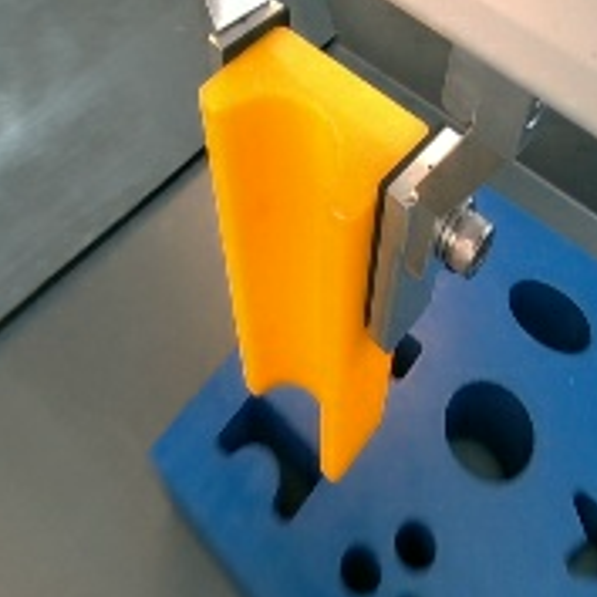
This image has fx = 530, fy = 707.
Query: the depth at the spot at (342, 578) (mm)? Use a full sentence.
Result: Along the camera's viewing axis, the spot at (342, 578) is 233 millimeters out.
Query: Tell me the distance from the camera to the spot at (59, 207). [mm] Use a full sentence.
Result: The camera sees the spot at (59, 207) at a depth of 384 millimeters.
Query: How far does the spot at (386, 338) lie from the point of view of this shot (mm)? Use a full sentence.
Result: The z-distance from the camera to the spot at (386, 338) is 135 millimeters.
